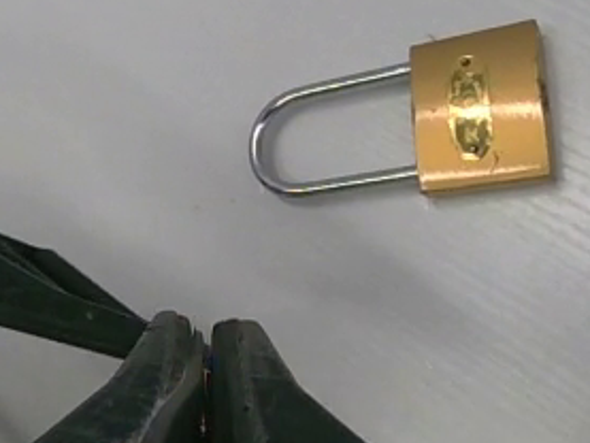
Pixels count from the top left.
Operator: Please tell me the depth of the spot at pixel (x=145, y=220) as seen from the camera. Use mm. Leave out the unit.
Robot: 365
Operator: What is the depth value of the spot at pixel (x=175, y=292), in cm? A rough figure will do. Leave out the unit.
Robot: 35
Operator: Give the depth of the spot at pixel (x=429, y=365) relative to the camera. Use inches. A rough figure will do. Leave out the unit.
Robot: 12
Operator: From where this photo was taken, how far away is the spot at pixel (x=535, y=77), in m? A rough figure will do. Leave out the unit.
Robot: 0.29
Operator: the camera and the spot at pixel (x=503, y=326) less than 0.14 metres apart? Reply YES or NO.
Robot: NO.
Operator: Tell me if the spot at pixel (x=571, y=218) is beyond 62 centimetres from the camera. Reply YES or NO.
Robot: NO.
